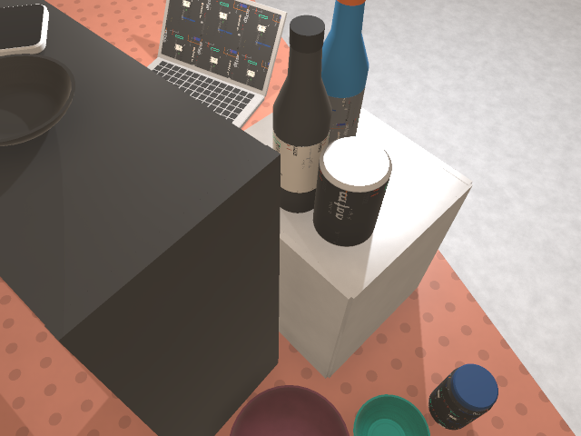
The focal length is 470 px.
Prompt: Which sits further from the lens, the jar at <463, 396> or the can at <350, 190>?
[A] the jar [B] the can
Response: A

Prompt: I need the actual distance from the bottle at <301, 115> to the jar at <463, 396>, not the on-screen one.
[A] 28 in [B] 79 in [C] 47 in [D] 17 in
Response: D

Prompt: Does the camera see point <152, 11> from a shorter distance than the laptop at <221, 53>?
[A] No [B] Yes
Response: A

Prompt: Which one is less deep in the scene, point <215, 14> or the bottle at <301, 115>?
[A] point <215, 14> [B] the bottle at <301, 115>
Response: B

